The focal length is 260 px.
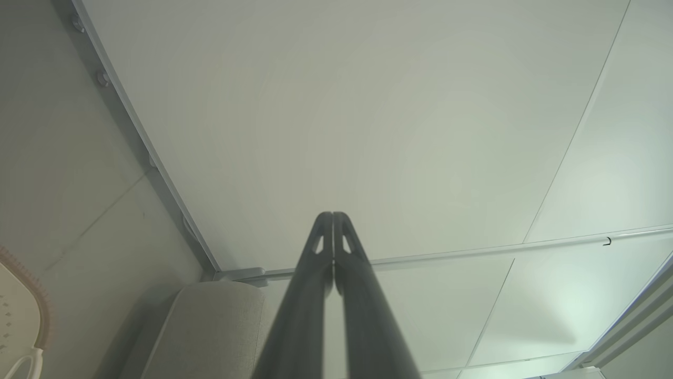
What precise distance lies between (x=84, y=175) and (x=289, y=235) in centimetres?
53.1

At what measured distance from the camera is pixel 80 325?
0.46 m

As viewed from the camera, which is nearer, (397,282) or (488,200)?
(488,200)

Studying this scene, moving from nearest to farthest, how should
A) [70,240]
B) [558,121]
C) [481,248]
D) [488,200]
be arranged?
1. [70,240]
2. [558,121]
3. [488,200]
4. [481,248]

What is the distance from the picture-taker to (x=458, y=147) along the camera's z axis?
0.66 m

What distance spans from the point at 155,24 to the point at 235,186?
40.5 cm

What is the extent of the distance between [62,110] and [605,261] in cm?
170.2

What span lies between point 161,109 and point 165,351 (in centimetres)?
51.9

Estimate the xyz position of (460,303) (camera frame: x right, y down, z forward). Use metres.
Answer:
(0.544, 0.520, 1.093)

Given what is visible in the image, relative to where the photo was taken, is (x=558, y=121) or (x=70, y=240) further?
(x=558, y=121)

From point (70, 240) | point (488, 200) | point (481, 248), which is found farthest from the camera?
point (481, 248)

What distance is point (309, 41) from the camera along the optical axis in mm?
516

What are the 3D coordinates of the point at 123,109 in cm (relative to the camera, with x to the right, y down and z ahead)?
(-53.1, -18.6, 63.7)

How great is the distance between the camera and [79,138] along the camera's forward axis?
50.7 centimetres

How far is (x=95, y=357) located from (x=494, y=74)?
39.98 inches

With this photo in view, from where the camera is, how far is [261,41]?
51.4 centimetres

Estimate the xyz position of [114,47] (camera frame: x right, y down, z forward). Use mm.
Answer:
(-454, -282, 514)

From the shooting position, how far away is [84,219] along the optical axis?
1.649ft

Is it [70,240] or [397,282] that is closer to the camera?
[70,240]

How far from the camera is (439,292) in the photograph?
1039 millimetres

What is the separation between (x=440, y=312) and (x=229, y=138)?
1122 millimetres

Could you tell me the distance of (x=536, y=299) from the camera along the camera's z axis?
3.525 ft

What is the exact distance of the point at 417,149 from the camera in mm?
665
